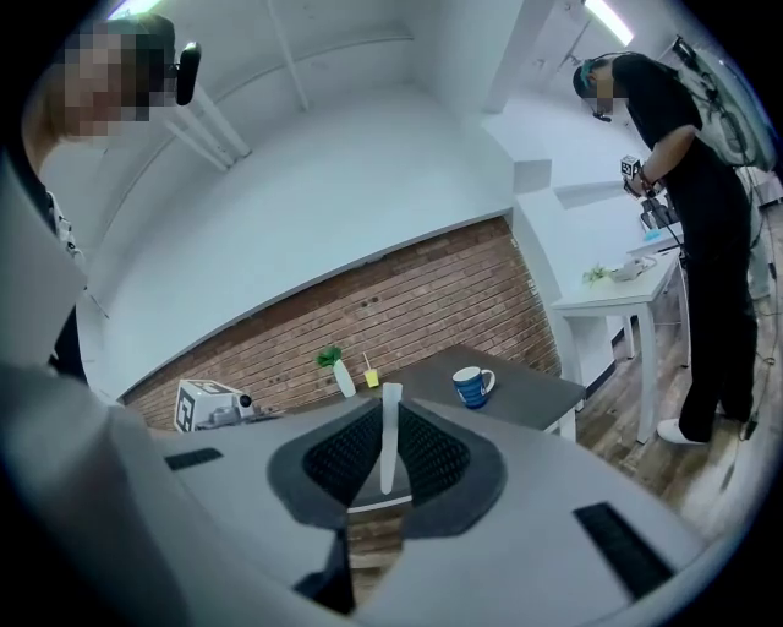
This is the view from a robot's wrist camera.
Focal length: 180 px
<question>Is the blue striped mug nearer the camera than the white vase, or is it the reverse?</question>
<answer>the blue striped mug</answer>
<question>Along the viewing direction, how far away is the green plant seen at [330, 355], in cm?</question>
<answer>93.8 centimetres</answer>
